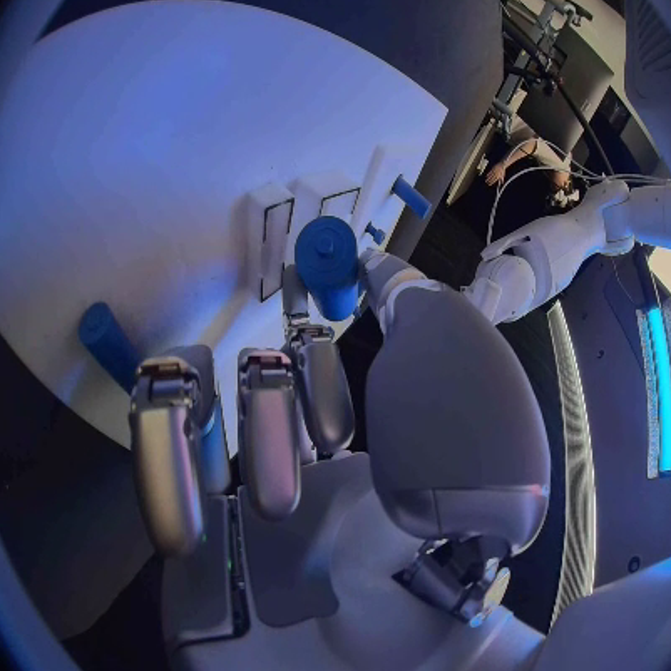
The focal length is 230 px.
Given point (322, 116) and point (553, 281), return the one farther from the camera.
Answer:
It would be point (553, 281).
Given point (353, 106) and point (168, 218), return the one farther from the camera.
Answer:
It would be point (353, 106).
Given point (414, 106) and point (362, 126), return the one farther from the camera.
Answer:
It would be point (414, 106).
